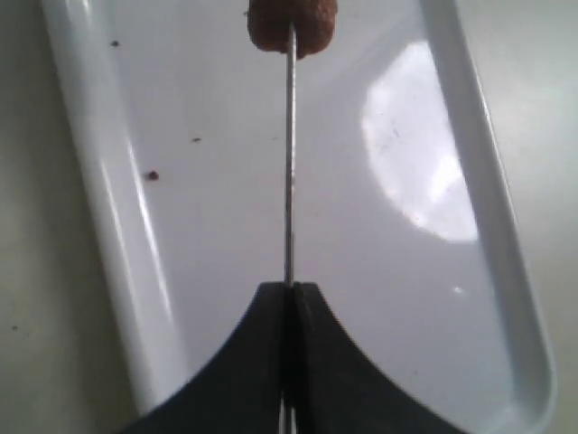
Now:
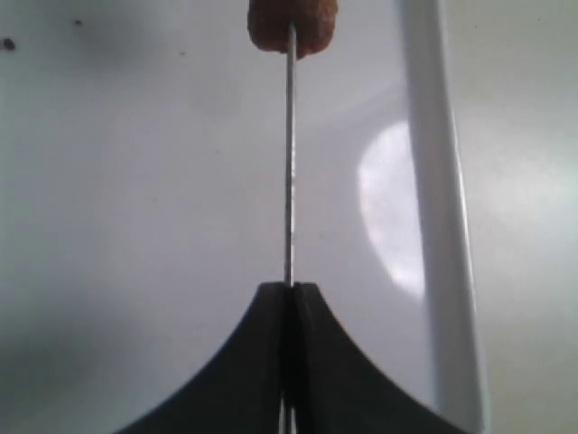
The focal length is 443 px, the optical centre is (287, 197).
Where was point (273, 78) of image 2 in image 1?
[331, 136]
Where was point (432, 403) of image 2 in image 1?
[505, 361]
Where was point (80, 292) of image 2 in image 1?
hidden
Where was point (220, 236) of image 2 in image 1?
[325, 280]
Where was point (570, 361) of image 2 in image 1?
out of view
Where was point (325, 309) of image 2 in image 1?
on the gripper
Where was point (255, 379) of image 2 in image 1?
on the gripper
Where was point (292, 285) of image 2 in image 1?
on the gripper
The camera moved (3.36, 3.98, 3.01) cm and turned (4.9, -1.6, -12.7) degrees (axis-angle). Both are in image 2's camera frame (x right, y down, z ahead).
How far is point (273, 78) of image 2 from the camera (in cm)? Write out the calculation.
Match in image 1: (331, 136)
Lens distortion: small
Without the rotation = (331, 136) rotated by (-4.9, 1.6, 12.7) degrees = (351, 186)
Shift in y = 186 - 78 = 108 px
Pixels from centre = 186 - 197 = -11 px
Depth = (focal length × move down - pixels from centre × move ahead) / shift = (443 × 3.98 - (-11) × 3.01) / 108 = (1763.14 - (-33.11)) / 108 = 1796.25 / 108 = 16.6 cm
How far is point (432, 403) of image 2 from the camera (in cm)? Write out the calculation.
Match in image 1: (505, 361)
Lens distortion: small
Without the rotation = (505, 361) rotated by (-4.9, 1.6, 12.7) degrees = (482, 457)
Shift in y = 457 - 403 = 54 px
Pixels from centre = 457 - 197 = 260 px
Depth = (focal length × move down - pixels from centre × move ahead) / shift = (443 × 3.98 - 260 × 3.01) / 54 = (1763.14 - 782.6) / 54 = 980.54 / 54 = 18.2 cm
